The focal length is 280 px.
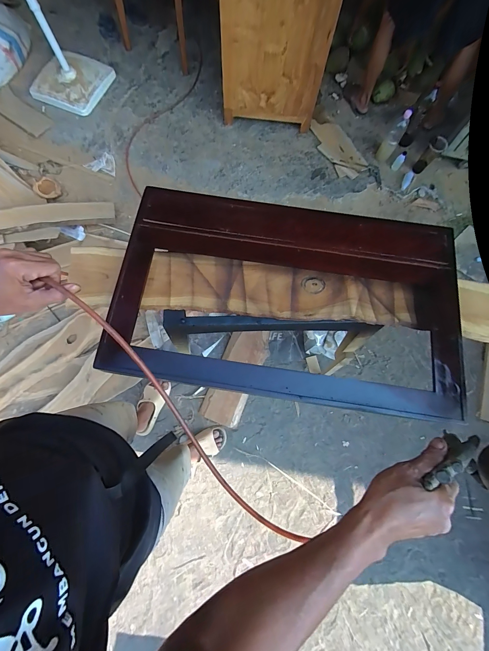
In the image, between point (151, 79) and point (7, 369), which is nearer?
point (7, 369)

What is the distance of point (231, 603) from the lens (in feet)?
1.052

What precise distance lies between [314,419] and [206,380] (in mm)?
921

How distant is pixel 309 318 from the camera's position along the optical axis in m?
0.659

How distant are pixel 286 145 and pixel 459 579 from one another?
218.2 cm

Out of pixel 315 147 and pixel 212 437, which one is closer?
pixel 212 437

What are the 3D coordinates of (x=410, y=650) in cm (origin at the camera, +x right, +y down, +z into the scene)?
(65.3, 128.2, 110.3)

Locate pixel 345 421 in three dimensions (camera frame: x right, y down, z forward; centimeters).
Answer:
(47.8, 45.3, 132.2)

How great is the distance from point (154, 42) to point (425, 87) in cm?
158.7

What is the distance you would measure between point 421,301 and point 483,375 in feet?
3.817

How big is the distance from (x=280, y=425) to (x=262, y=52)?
1.626 meters

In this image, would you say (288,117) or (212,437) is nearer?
(212,437)

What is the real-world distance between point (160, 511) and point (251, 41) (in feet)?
5.426

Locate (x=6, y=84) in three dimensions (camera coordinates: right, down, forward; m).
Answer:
(-1.303, -1.319, 1.532)

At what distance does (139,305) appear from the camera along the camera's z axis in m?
0.650

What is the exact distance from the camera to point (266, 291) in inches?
26.69

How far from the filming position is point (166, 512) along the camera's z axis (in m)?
0.541

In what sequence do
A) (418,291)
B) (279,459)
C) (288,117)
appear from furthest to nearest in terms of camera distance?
(288,117) > (279,459) > (418,291)

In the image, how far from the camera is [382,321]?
2.158 feet

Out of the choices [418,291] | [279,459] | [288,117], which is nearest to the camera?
[418,291]

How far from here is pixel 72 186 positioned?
4.873 ft

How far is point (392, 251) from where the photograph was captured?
647mm

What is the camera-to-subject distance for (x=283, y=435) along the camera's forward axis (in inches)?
50.47
